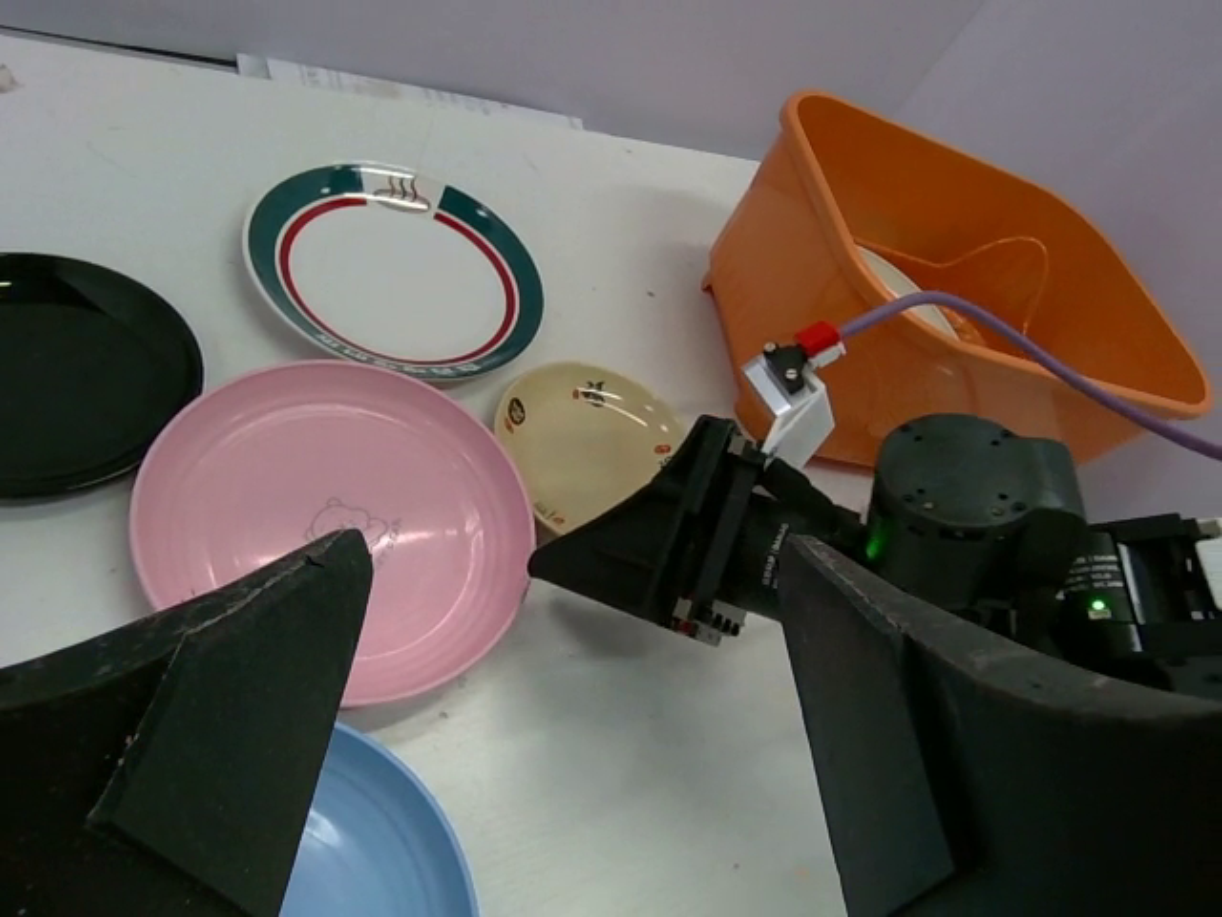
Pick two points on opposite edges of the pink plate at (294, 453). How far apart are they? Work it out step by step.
Actual span ≈ 20.0 cm
Edge pixels: (164, 429), (515, 612)
Span in the image = √((515 − 164)² + (612 − 429)²) = 396 px
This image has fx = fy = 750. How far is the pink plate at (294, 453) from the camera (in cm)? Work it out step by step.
Distance = focal length × actual span ÷ span in the image = 750 × 20.0 ÷ 396 = 37.9 cm
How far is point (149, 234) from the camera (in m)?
0.458
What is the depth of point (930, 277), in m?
0.771
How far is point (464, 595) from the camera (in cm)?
41.7
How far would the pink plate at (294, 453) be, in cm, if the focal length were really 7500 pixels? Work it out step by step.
Distance = focal length × actual span ÷ span in the image = 7500 × 20.0 ÷ 396 = 378.8 cm
